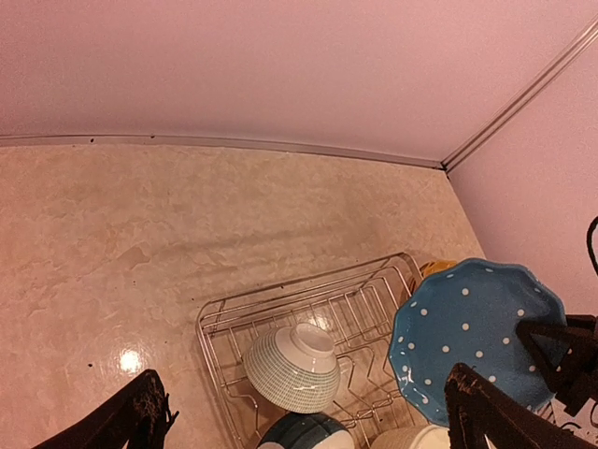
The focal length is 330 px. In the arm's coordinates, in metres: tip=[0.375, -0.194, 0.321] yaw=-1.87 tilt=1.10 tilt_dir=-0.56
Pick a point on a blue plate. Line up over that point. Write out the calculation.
Blue plate: at (477, 337)
Where the gripper would land: (184, 405)
Offset right in the image ≈ 0.249 m
Offset up in the image ≈ 0.053 m
Image right, in the arm's axes = (cos(yaw), sin(yaw)) = (cos(-1.87), sin(-1.87)) = (-0.295, -0.956)
Image up, in the arm's axes = (-sin(yaw), cos(yaw)) = (0.956, -0.295)
Move = offset right * image right + offset up * image up = 0.249 * (-0.295, -0.956) + 0.053 * (0.956, -0.295) = (-0.023, -0.254) m
New position = tip + move = (0.375, -0.194) + (-0.023, -0.254) = (0.352, -0.448) m
Length of the move = sqrt((-0.023)^2 + (-0.254)^2) = 0.255 m
Lined up already (within 0.02 m)? 0.255 >= 0.02, so no
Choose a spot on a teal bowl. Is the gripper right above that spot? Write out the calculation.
Teal bowl: at (294, 367)
Where the gripper would land: (184, 405)
Offset right in the image ≈ 0.088 m
Offset up in the image ≈ 0.042 m
Image right, in the arm's axes = (cos(yaw), sin(yaw)) = (cos(-1.87), sin(-1.87)) = (-0.295, -0.956)
Image up, in the arm's axes = (-sin(yaw), cos(yaw)) = (0.956, -0.295)
Move = offset right * image right + offset up * image up = 0.088 * (-0.295, -0.956) + 0.042 * (0.956, -0.295) = (0.014, -0.097) m
New position = tip + move = (0.375, -0.194) + (0.014, -0.097) = (0.389, -0.291) m
Length of the move = sqrt(0.014^2 + (-0.097)^2) = 0.098 m
Lined up (within 0.02 m)? 0.098 >= 0.02, so no
